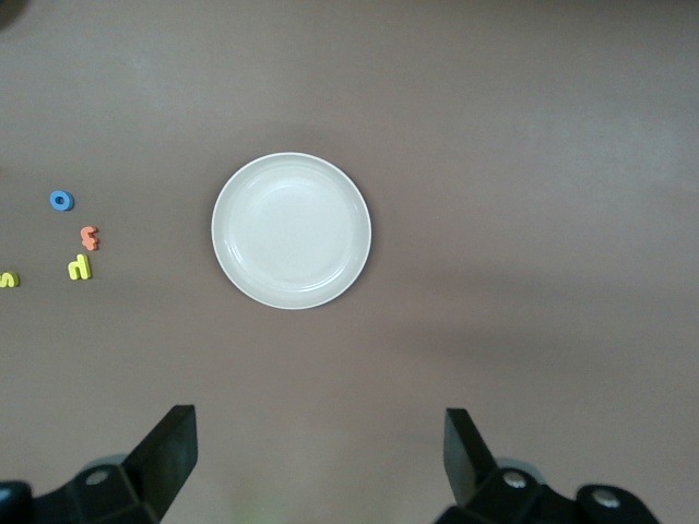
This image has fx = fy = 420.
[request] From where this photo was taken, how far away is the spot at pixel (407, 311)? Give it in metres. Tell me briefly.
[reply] 0.579 m, roughly.
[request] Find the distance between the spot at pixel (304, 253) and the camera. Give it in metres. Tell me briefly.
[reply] 0.554 m from the camera.
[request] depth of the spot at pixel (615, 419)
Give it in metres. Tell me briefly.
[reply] Somewhere near 0.618 m.
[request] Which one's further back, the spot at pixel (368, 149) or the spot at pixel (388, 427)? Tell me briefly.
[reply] The spot at pixel (388, 427) is further.
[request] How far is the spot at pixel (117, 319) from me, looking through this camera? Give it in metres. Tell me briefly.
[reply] About 0.578 m.
